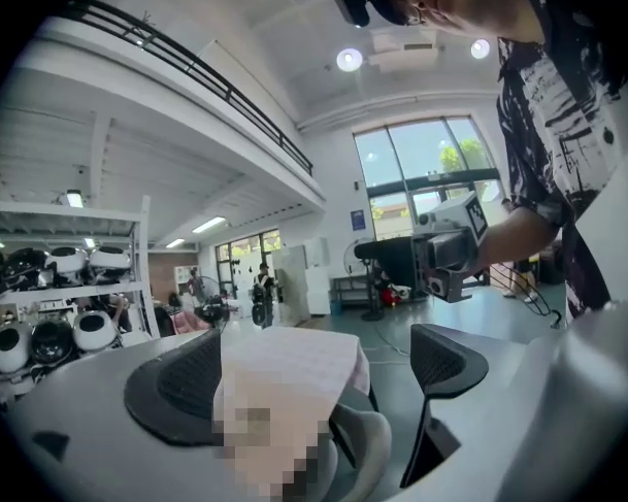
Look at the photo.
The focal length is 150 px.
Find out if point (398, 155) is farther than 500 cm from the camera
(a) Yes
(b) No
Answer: b
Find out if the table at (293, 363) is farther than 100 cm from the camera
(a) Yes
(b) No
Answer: b
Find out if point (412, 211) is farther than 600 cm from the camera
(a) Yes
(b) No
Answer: b
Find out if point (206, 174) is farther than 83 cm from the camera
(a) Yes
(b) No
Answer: a
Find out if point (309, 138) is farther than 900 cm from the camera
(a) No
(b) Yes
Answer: a
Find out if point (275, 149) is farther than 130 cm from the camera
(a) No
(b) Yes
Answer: b
